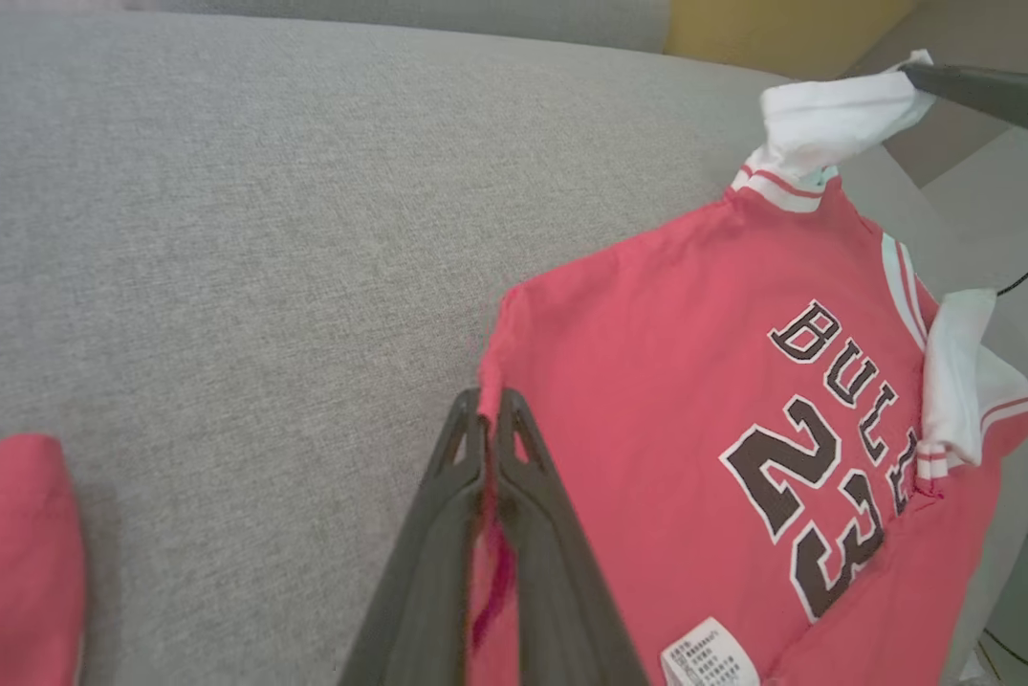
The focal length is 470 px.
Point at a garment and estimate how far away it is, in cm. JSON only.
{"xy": [711, 352], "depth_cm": 22.3}
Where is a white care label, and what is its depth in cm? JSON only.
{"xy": [707, 660], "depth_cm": 15.5}
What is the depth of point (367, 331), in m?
0.17
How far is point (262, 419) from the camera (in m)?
0.14
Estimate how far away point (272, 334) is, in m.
0.16
